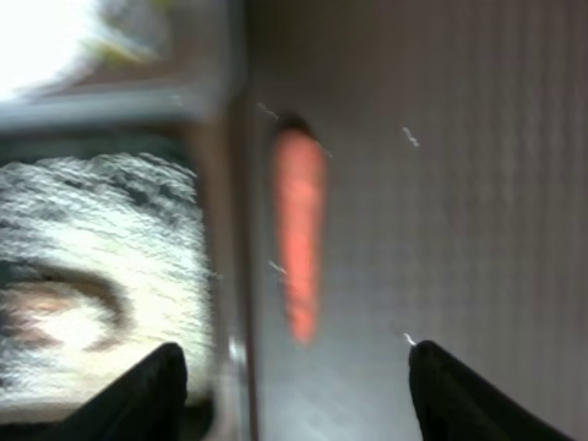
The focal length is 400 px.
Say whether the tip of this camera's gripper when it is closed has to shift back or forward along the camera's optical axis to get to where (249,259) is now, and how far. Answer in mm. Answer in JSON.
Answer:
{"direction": "forward", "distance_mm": 169}

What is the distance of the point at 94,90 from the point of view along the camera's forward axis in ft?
0.804

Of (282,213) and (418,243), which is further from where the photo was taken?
(418,243)

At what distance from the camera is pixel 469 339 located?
0.286 meters

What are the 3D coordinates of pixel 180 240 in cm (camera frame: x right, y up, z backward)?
(-7.3, -1.3, -25.9)

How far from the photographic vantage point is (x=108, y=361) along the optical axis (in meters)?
0.261

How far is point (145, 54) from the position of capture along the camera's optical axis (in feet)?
0.806

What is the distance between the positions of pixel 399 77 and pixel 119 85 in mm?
180

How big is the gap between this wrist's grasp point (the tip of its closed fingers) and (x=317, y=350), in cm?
18.9

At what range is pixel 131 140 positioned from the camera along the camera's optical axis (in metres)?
0.250

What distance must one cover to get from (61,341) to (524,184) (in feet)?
1.059

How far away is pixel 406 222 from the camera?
0.273 m

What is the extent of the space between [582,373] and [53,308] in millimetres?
372

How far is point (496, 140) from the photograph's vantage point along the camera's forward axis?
0.901 feet

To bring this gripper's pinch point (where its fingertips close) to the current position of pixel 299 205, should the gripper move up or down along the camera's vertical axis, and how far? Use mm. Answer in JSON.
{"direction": "up", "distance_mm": 43}

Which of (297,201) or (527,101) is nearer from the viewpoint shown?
(297,201)

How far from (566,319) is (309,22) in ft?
0.922

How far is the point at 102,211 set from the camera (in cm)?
25.3

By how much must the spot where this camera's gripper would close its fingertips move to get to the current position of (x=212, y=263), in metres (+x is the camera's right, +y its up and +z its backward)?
(-0.053, 0.005, -0.166)

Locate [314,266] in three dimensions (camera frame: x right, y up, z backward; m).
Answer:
(0.013, -0.029, -0.255)

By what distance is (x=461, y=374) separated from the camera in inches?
2.89

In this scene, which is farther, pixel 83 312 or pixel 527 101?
pixel 527 101

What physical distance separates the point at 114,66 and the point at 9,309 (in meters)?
0.158

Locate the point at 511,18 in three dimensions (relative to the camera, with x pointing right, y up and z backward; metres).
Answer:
(0.149, 0.138, -0.268)

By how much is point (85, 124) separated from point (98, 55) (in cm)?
4.3
